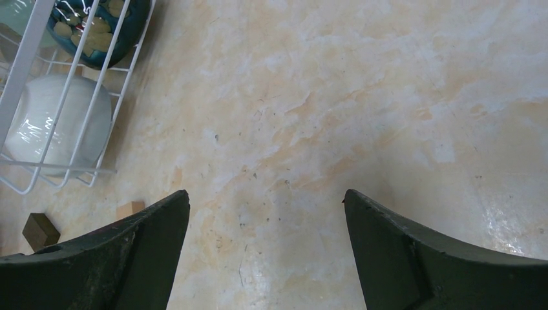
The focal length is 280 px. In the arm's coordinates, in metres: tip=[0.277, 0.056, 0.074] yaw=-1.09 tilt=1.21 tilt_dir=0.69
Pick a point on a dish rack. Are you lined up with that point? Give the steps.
Dish rack: at (27, 56)
Spot straight below the gripper: (310, 206)
Gap right in the picture ≈ -0.180 m
Gap up in the picture ≈ 0.112 m
Picture right, in the arm's axes = (cos(yaw), sin(yaw)) = (cos(-1.09), sin(-1.09)) = (0.462, -0.887)
Picture up, in the arm's axes = (-sin(yaw), cos(yaw)) = (0.887, 0.462)
Move = gap right × picture right + gap up × picture up = -0.180 × (0.462, -0.887) + 0.112 × (0.887, 0.462) = (0.016, 0.211) m
Goal = tip + move = (0.277, 0.056) + (0.016, 0.211) = (0.293, 0.267) m
Length of the move = √(0.016² + 0.211²) = 0.212 m
Lined up (within 0.02 m)? 0.212 ≥ 0.02, so no
